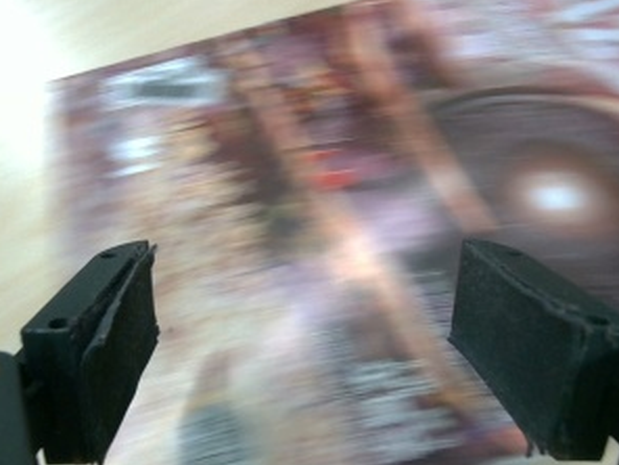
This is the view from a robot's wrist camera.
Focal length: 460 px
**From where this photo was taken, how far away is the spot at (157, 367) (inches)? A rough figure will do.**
5 inches

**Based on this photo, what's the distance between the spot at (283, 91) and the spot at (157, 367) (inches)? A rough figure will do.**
5 inches

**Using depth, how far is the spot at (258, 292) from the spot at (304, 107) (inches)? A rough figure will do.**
3 inches

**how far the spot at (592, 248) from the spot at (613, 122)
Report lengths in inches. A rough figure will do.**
2 inches

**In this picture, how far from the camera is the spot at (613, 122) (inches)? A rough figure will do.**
7 inches

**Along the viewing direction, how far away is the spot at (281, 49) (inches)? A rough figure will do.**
8 inches

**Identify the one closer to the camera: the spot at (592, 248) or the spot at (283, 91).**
The spot at (592, 248)

